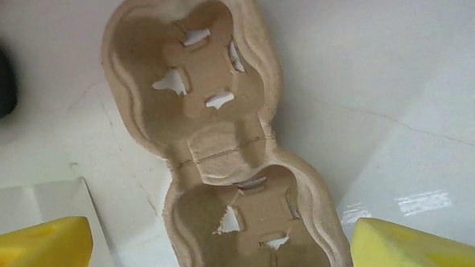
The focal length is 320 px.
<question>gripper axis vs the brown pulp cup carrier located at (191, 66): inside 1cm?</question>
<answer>No</answer>
